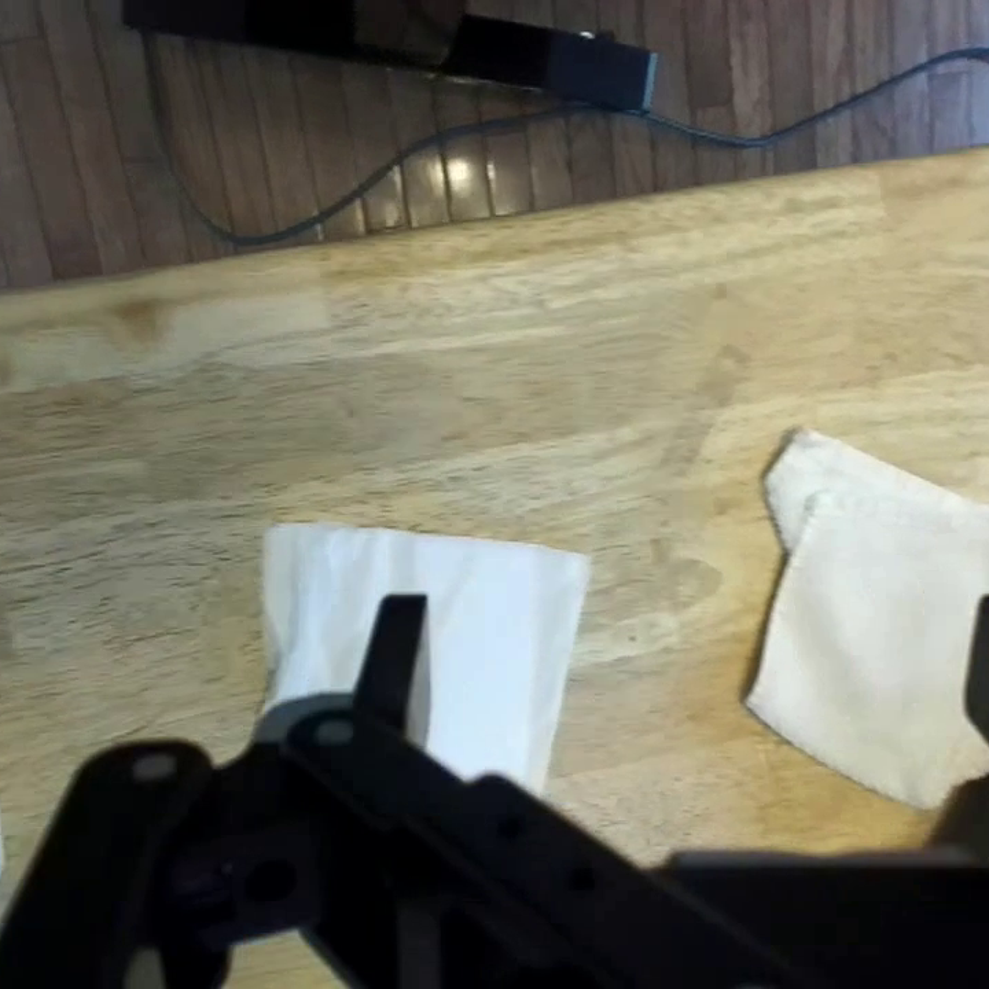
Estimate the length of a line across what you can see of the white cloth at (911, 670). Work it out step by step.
Physical size ~ 17.3 cm
Edges: (880, 792), (957, 496)
Size in pixels = sqrt((957 - 880)**2 + (792 - 496)**2) = 306 px
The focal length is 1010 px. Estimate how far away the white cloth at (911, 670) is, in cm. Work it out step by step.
Distance = focal length * physical size / size in pixels = 1010 * 17.3 / 306 = 57.1 cm
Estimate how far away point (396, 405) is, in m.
0.498
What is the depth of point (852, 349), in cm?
52.3
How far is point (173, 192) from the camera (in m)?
1.297
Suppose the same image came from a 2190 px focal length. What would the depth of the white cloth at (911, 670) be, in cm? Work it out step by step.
Distance = focal length * physical size / size in pixels = 2190 * 17.3 / 306 = 123.8 cm
